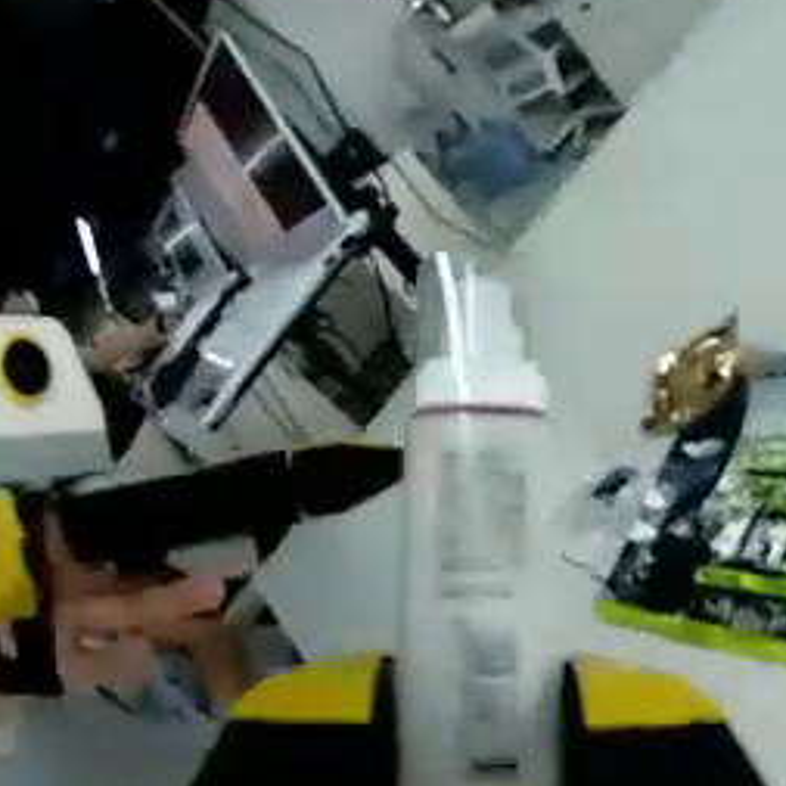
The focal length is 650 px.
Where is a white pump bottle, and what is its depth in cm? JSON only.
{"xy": [473, 532], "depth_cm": 10.9}
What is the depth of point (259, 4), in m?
3.93
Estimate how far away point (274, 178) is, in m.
0.67
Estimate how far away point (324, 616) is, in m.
0.42
